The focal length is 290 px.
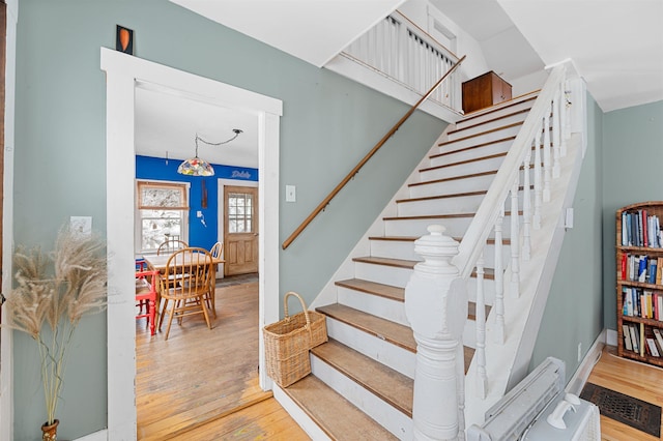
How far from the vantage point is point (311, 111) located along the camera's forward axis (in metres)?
2.26

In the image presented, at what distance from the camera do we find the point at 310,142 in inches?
88.6

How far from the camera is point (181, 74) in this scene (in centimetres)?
166

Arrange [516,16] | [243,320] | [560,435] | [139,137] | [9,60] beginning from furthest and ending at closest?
1. [139,137]
2. [243,320]
3. [516,16]
4. [9,60]
5. [560,435]

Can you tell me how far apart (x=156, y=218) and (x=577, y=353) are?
20.7ft

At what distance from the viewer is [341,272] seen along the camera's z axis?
7.97 ft

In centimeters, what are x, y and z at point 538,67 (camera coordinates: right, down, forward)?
(343, -254, 480)

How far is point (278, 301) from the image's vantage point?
6.69ft

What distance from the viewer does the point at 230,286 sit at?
5.30m

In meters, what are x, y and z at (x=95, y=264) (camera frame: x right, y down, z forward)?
(-1.08, 0.20, 1.32)

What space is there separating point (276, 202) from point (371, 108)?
53.1 inches

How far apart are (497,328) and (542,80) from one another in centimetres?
526

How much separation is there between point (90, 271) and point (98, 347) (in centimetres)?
42

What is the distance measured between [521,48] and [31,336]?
6673 millimetres

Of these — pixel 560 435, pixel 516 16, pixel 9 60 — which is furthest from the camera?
pixel 516 16

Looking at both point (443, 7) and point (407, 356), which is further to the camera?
point (443, 7)

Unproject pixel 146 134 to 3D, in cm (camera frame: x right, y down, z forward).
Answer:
(-263, -123, 411)

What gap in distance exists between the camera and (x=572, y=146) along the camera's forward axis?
6.50 feet

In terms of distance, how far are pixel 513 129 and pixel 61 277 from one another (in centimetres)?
339

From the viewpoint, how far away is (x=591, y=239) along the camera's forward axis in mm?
2457

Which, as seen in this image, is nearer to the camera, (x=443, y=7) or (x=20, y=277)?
(x=20, y=277)

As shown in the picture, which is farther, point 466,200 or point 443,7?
point 443,7

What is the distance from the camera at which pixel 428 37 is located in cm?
370
